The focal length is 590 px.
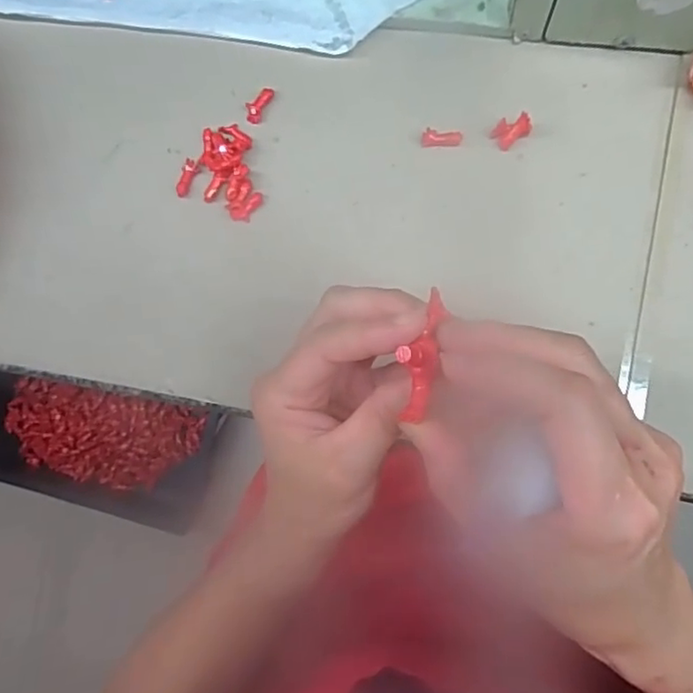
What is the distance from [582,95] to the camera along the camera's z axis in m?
0.345

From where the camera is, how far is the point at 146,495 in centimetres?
109.1

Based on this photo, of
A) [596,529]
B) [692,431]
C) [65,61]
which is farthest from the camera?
[65,61]

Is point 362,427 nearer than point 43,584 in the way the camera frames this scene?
Yes

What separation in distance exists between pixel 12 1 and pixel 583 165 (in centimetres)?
37.0

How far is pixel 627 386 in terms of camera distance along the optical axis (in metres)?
0.337

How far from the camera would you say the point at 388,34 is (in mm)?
356

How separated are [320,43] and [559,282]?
203 mm

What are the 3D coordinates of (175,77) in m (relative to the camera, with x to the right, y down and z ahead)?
(-0.107, -0.168, 0.372)

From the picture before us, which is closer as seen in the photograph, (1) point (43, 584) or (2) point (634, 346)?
(2) point (634, 346)

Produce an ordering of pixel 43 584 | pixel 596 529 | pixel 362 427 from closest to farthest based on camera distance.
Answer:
pixel 596 529, pixel 362 427, pixel 43 584

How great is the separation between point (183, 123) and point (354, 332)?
0.749 feet

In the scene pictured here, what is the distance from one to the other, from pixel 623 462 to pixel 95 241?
0.331 metres

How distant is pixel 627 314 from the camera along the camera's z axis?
0.342 meters

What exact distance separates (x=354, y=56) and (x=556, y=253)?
0.170 m

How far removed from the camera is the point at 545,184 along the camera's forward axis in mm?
351

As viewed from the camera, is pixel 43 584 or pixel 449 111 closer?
pixel 449 111

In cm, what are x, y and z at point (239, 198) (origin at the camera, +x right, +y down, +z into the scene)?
(-6.6, -9.0, 36.3)

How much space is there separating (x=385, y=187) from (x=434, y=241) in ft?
0.145

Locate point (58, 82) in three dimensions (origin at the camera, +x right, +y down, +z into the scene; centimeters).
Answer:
(-17.8, -16.4, 36.9)

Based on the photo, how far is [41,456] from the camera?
1088 mm

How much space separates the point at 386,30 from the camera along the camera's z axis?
1.168 ft

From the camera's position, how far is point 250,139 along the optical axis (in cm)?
36.7
